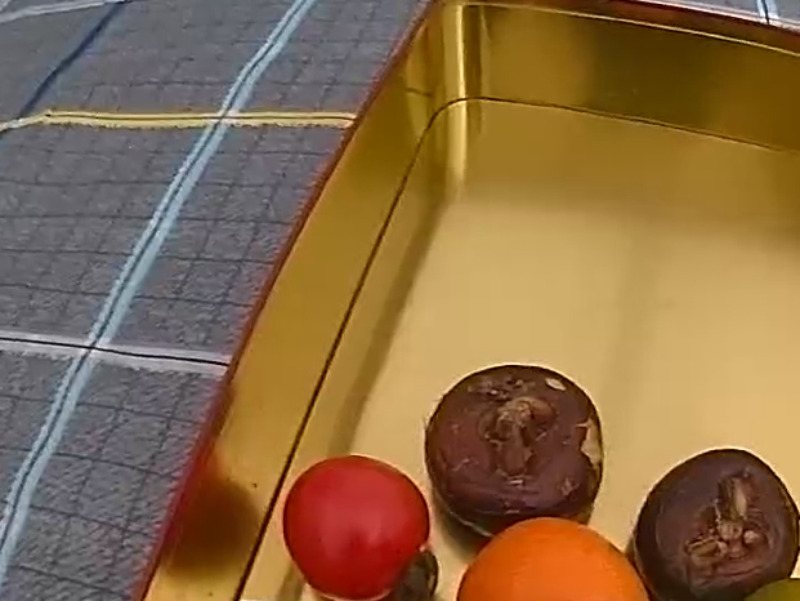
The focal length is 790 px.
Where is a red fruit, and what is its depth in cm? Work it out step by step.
Position in the image: (352, 513)
Endpoints: (282, 524), (427, 533)
Apparent span = √((427 − 282)² + (533 − 524)²) = 145 px
Real span ≈ 3.0 cm
Distance from the camera = focal length × real span / apparent span = 790 × 3.0 / 145 = 16.3 cm
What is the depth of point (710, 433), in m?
0.20
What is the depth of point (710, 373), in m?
0.20
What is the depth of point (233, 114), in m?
0.28
